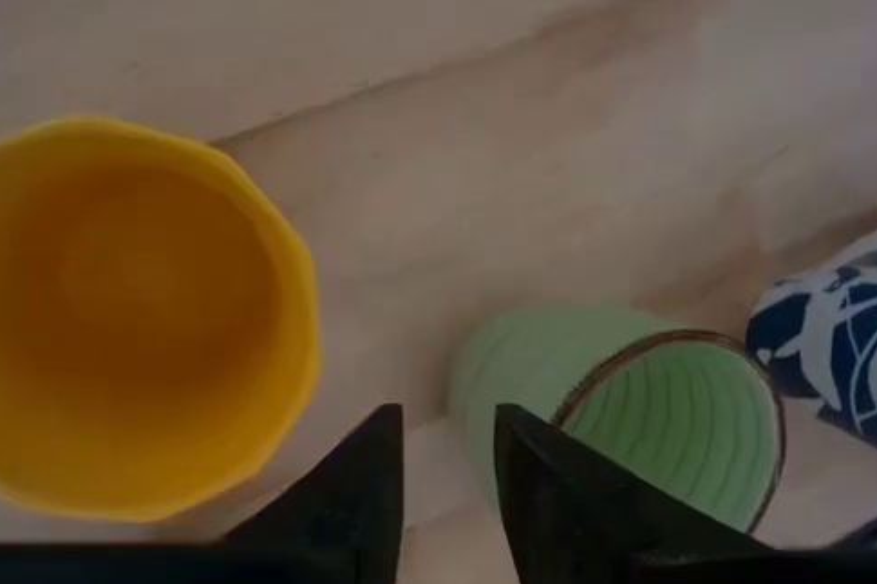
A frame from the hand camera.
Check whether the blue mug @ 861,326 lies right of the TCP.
yes

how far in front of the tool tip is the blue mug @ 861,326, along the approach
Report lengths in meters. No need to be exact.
about 0.13 meters

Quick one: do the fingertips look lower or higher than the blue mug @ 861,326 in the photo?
lower

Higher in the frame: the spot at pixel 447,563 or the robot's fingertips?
the robot's fingertips

